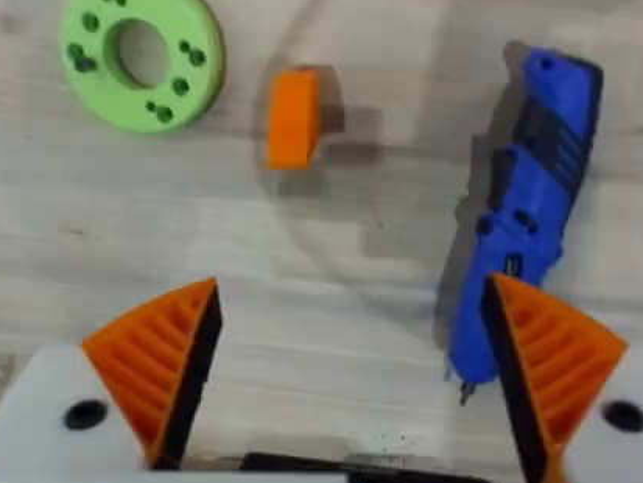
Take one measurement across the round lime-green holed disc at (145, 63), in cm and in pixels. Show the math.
Actual size: about 8.8 cm
Edge pixels: (66, 63), (223, 63)
Size in the image = 223 - 66 = 157 px
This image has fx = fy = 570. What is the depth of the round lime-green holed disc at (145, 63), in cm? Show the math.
Depth = focal length * actual size / size in the image = 570 * 8.8 / 157 = 31.9 cm
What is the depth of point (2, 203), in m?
0.379
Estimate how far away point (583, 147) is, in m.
0.312
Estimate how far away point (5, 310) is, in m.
0.412
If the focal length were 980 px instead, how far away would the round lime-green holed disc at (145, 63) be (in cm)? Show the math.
Depth = focal length * actual size / size in the image = 980 * 8.8 / 157 = 54.9 cm
